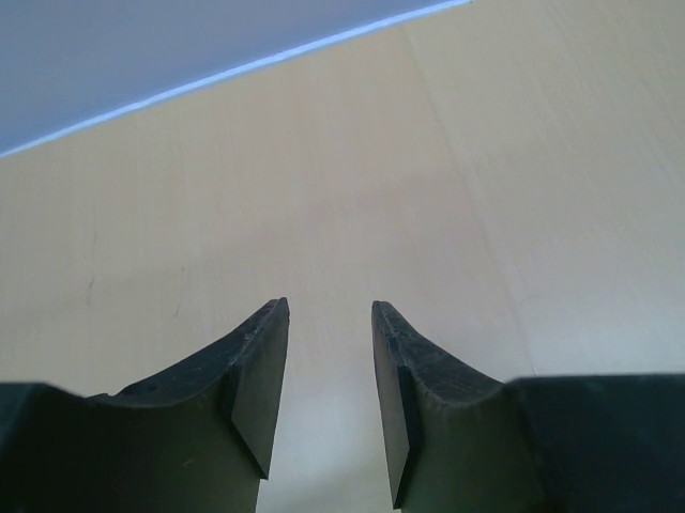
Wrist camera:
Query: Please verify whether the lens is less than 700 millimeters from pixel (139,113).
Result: yes
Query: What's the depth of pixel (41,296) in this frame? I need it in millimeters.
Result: Around 321 millimeters.
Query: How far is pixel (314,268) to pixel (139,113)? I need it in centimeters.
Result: They're about 22.9 centimeters apart.
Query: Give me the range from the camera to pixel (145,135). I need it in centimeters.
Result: That's 35.9 centimeters.
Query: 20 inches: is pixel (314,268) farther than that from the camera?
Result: no
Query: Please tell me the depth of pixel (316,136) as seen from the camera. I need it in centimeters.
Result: It's 32.2 centimeters away.
